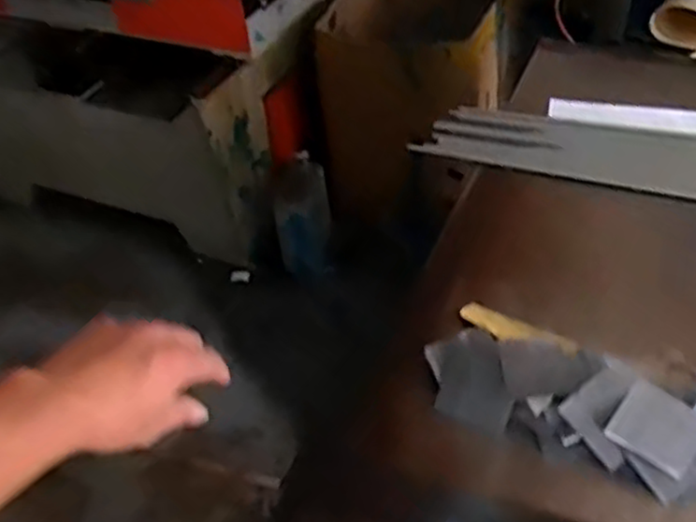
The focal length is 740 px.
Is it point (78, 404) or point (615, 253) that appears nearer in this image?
point (78, 404)

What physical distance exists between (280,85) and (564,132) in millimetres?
908

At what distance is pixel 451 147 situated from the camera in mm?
1017

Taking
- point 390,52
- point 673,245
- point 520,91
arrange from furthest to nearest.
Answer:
point 390,52
point 520,91
point 673,245

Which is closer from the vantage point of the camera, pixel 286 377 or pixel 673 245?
pixel 673 245

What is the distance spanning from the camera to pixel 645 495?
62.7 centimetres

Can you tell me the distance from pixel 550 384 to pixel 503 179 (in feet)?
0.991

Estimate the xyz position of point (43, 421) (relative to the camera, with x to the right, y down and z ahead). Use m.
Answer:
(-0.165, 0.087, 0.402)

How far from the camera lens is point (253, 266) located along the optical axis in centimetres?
190.1

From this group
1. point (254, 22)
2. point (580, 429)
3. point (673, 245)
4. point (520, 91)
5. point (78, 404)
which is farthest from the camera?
point (254, 22)

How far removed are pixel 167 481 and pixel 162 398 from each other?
1.256 m

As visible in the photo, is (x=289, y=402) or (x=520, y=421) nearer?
(x=520, y=421)

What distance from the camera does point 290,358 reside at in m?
1.838

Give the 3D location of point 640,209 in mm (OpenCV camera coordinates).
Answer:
(341, -61, 863)

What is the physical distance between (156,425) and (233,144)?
128.6cm

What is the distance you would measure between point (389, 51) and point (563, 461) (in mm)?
1546

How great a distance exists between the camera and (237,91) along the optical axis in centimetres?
163.6

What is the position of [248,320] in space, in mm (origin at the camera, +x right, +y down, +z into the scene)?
(-252, 150, 1874)

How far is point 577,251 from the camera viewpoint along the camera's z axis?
85.6 cm

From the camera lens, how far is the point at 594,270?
0.843m

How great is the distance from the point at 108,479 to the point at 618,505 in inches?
48.64

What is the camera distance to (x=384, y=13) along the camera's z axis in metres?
1.999

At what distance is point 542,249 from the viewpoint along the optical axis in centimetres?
86.2
